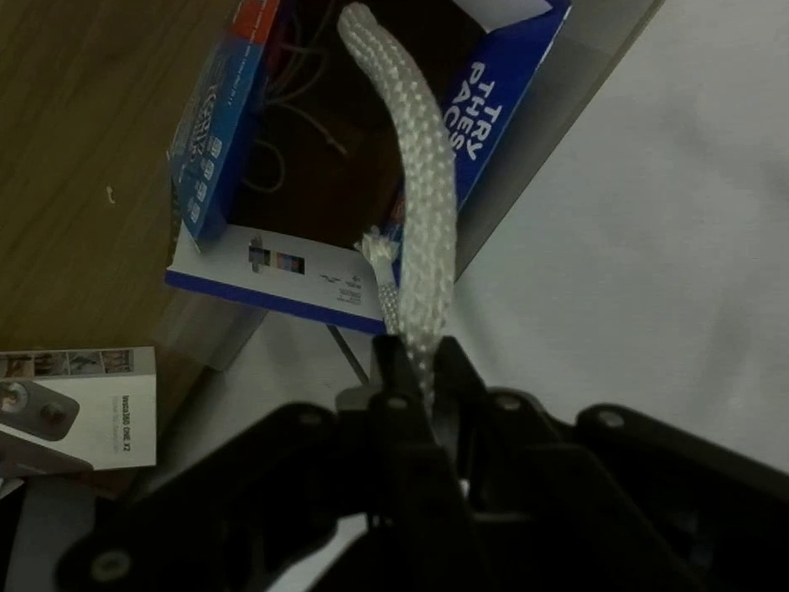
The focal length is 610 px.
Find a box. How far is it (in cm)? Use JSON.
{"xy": [18, 414], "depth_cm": 57.9}
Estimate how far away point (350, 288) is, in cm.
44.1
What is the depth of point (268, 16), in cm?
34.9
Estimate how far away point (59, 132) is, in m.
0.541
